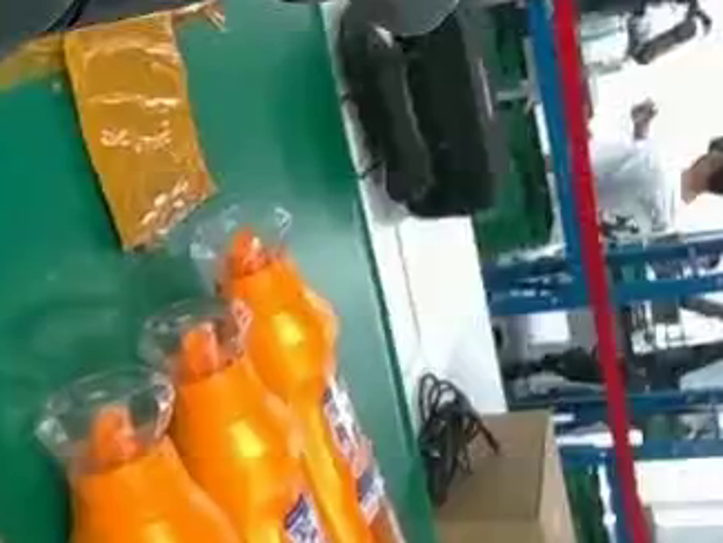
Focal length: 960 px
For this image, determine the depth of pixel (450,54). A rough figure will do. 1072 mm
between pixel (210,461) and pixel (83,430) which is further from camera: pixel (210,461)
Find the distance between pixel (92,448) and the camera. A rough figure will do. 412 mm
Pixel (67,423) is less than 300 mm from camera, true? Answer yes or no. no
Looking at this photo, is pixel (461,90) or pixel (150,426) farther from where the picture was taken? pixel (461,90)
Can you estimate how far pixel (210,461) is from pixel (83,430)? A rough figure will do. 101 mm
